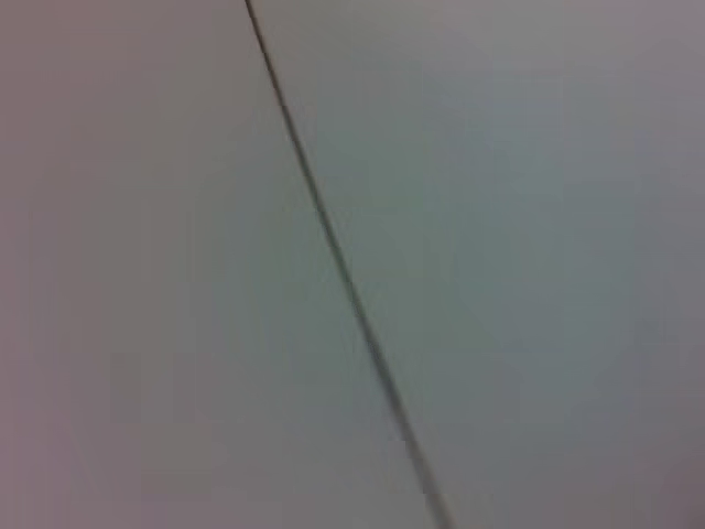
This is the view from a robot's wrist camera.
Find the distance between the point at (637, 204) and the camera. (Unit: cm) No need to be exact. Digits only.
43
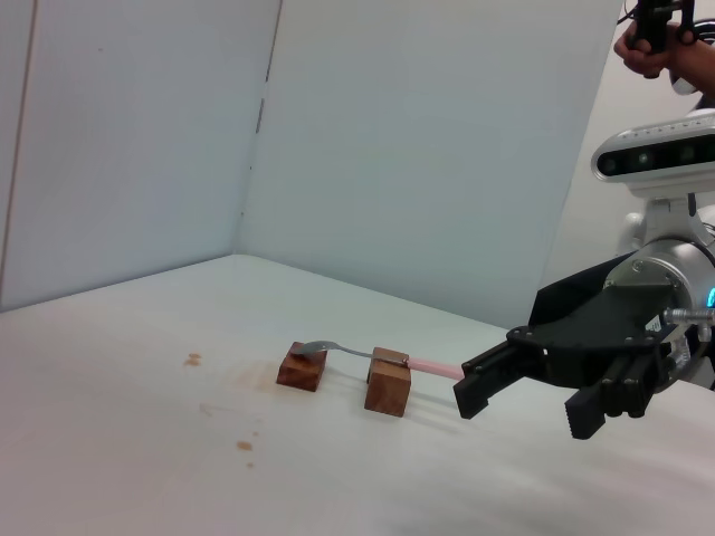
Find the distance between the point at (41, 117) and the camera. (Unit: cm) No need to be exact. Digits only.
51
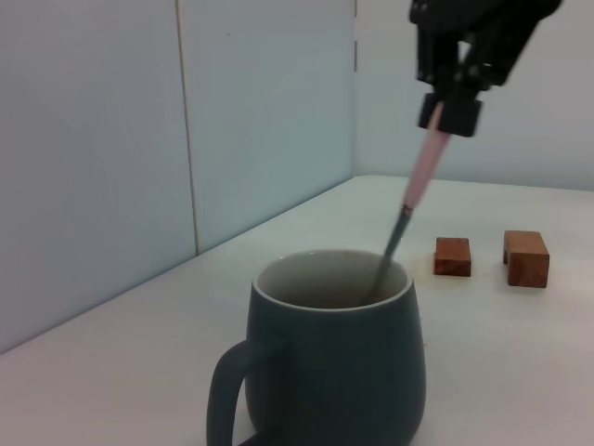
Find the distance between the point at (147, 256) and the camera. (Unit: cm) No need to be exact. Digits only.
50
